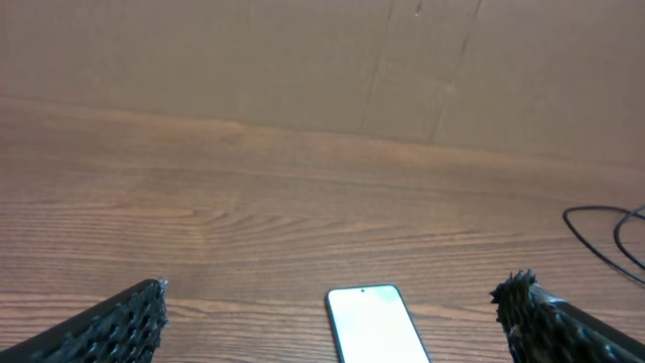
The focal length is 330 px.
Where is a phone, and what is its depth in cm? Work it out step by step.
Pixel: (375, 331)
Edge pixels: (333, 328), (412, 323)
Apparent size = √((412 - 333)² + (328 - 323)²) = 79 px
Actual size ≈ 7.5 cm
Distance from the camera = focal length · actual size / apparent size = 330 · 7.5 / 79 = 31.3 cm
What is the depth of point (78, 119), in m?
0.525
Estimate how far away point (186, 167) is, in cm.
46.3
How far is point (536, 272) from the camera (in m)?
0.396
